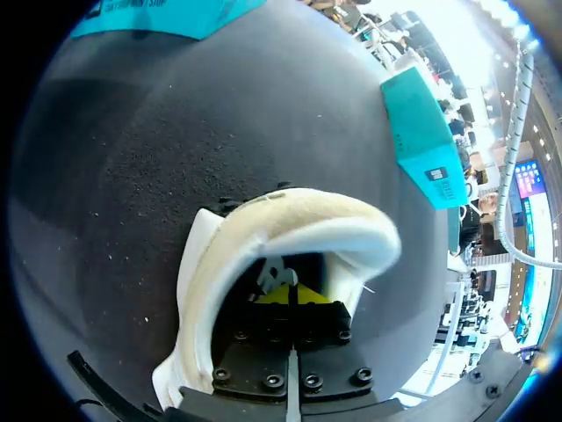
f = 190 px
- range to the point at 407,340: 0.320 m
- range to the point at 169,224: 0.116 m
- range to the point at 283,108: 0.189 m
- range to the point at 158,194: 0.113 m
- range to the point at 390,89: 0.374 m
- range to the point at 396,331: 0.284 m
